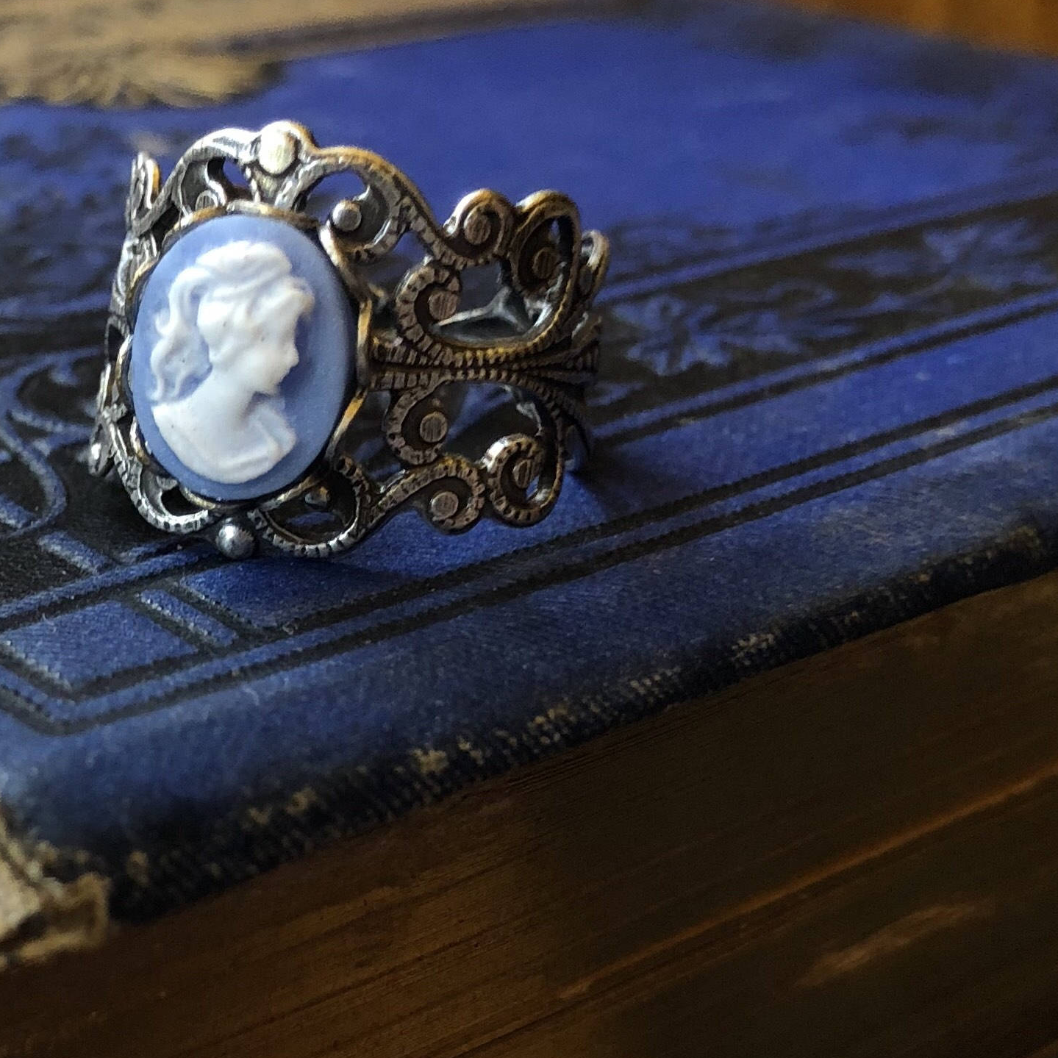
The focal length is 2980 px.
**Question:** What's the camera's distance to the silver filigree setting near (416, 342) in mm?
**Answer:** approx. 115 mm

**Question:** Could you tell me the width of the silver filigree setting near (416, 342) in mm?
**Answer:** approx. 19 mm

**Question:** I'm about to grab the blue and white cameo near (241, 357). How wide is it in mm?
**Answer:** approx. 9 mm

**Question:** In this picture, how far from the camera is the blue and white cameo near (241, 357) in mm?
**Answer:** approx. 113 mm

